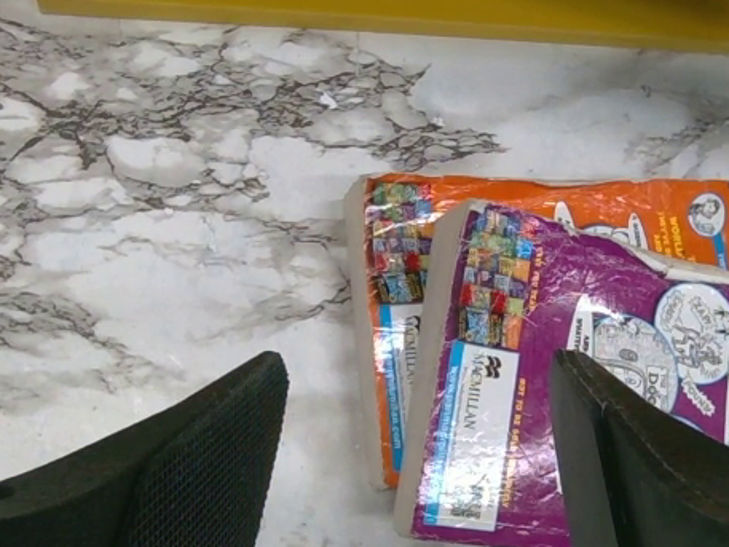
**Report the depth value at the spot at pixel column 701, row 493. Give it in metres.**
roughly 0.069 metres

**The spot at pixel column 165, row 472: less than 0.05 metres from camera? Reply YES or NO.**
NO

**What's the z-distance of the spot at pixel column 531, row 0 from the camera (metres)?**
roughly 0.367 metres

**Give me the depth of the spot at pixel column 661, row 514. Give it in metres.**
roughly 0.075 metres

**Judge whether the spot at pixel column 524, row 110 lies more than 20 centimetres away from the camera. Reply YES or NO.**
YES

